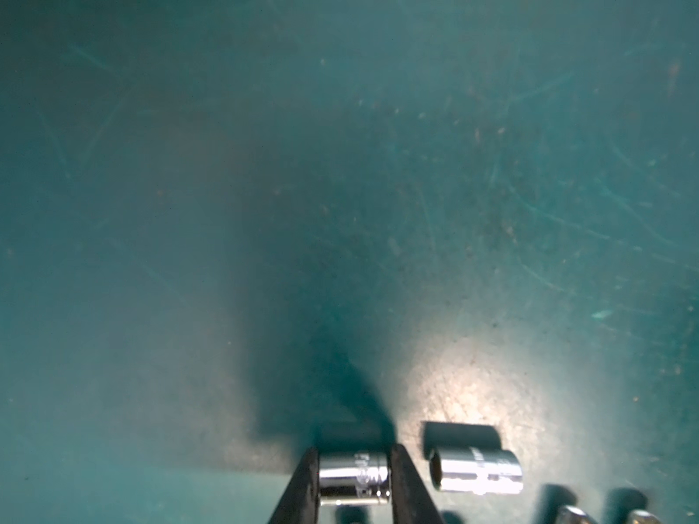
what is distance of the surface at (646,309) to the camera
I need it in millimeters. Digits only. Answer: 85
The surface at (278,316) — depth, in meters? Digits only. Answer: 0.08
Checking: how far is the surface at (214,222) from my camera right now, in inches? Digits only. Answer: 3
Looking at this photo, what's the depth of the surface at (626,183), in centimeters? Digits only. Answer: 8
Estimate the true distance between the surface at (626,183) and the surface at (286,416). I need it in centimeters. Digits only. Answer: 12
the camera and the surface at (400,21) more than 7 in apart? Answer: Nope.
